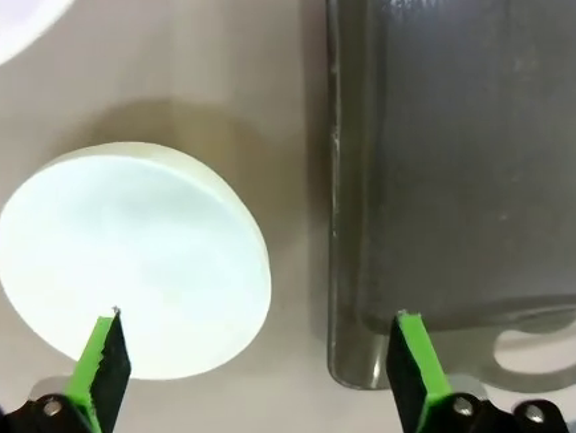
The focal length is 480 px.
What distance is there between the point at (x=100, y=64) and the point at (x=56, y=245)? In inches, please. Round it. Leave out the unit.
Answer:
3
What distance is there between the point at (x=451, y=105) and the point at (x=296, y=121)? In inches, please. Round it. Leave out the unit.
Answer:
3
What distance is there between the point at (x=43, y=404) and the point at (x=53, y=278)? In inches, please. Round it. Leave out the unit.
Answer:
4
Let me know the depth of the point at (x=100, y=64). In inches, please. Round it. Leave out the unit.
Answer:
7
